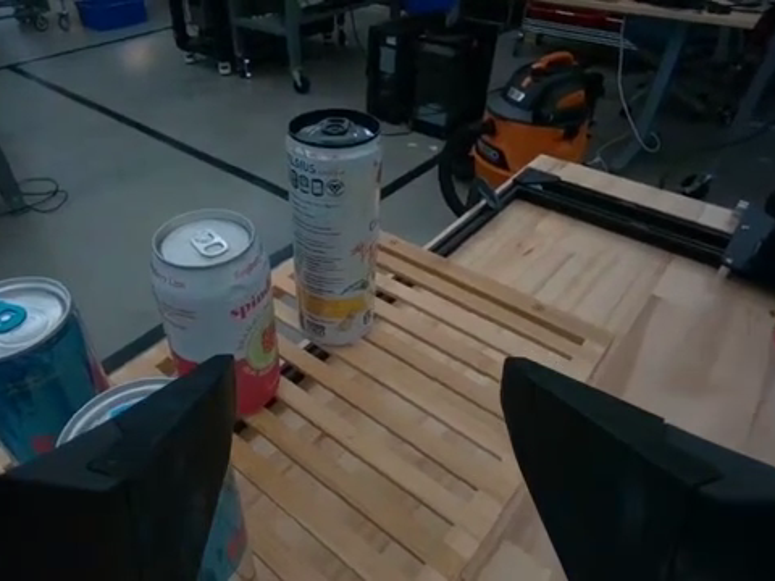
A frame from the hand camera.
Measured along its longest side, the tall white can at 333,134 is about 158mm.
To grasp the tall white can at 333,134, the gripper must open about 52mm.
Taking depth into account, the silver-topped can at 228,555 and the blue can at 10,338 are 124mm apart.
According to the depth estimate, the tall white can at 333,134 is 298mm from the camera.
